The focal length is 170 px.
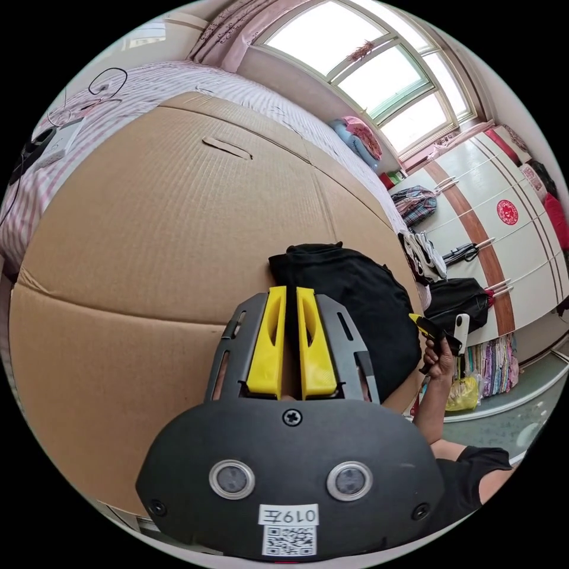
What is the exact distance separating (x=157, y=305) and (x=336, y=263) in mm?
327

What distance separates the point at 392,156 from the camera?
2.17 metres

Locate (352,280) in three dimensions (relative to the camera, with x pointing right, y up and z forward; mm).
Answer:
(152, 16, 365)

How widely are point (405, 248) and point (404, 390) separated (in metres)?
1.04

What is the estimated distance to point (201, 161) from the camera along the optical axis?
10.01 inches

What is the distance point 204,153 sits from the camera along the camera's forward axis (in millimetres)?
265

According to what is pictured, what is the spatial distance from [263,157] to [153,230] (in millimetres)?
373

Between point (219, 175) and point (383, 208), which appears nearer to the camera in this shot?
point (219, 175)

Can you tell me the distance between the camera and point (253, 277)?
0.24 meters

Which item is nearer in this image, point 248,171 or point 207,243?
point 207,243

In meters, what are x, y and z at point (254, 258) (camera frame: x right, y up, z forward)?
(-0.049, 0.045, 0.251)

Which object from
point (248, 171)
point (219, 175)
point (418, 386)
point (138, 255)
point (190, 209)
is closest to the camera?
point (138, 255)

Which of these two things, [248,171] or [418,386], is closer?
[248,171]

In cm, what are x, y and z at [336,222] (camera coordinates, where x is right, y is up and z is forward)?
(14.9, 19.3, 46.2)

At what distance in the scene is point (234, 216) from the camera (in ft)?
0.84

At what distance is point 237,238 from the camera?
24.5 centimetres

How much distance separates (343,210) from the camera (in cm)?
53.8

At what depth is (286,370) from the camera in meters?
0.21

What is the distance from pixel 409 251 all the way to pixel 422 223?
1.83 metres

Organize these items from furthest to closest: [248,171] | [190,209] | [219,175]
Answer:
[248,171]
[219,175]
[190,209]

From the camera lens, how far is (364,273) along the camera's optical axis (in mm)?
415

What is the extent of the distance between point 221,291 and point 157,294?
0.258 ft

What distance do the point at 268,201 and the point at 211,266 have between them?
0.20 meters
